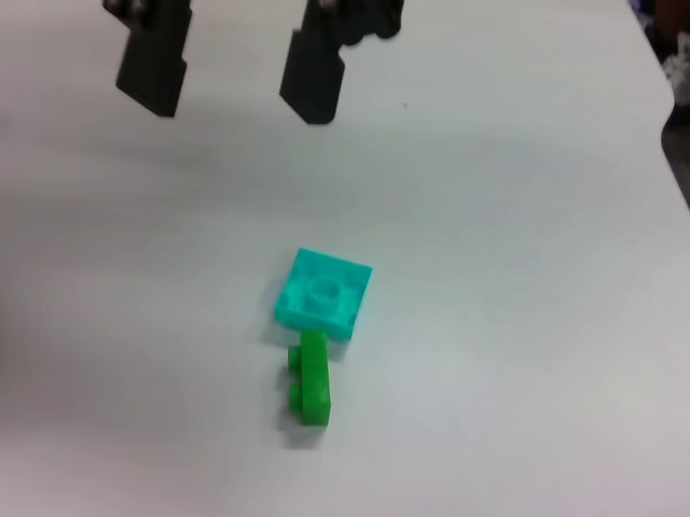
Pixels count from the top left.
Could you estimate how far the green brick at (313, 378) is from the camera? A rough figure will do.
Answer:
about 23 cm
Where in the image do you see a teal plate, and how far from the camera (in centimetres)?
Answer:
(323, 292), 26 cm
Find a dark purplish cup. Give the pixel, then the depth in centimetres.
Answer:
I don't see any dark purplish cup in this image.
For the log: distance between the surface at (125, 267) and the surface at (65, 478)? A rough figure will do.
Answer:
about 9 cm
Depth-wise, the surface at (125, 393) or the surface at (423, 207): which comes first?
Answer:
the surface at (125, 393)
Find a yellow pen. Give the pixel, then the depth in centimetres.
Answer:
No yellow pen in view, so I can't say.
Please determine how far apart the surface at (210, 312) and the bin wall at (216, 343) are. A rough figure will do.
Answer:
This photo doesn't show any bin wall.
